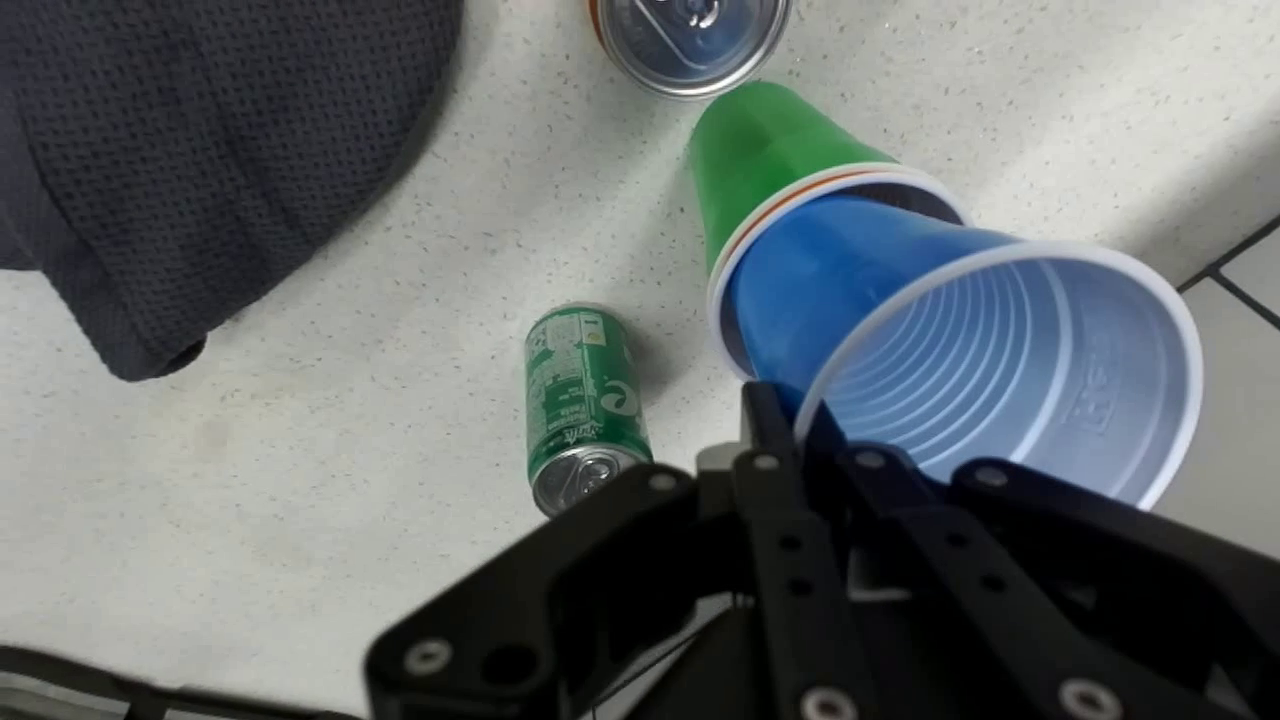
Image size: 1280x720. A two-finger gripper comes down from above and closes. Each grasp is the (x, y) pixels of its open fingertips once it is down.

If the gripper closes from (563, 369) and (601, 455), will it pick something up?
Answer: Yes

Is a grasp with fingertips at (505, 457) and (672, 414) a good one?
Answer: Yes

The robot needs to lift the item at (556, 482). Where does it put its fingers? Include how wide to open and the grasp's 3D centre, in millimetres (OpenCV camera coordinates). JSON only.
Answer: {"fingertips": [[504, 469], [650, 379]], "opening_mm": 88, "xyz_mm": [-33, 31, 345]}

